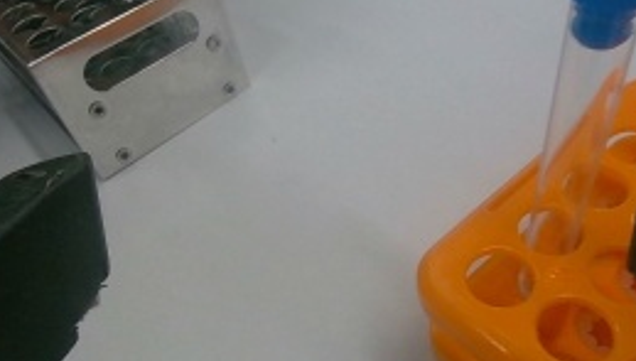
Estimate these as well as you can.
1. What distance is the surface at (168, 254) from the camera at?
Depth: 0.242 m.
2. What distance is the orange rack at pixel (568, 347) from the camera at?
Depth: 0.133 m.
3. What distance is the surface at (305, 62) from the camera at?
Depth: 0.328 m.
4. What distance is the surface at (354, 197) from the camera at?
Depth: 0.243 m.
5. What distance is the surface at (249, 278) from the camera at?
Depth: 0.223 m.
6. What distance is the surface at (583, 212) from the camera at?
Depth: 0.141 m.
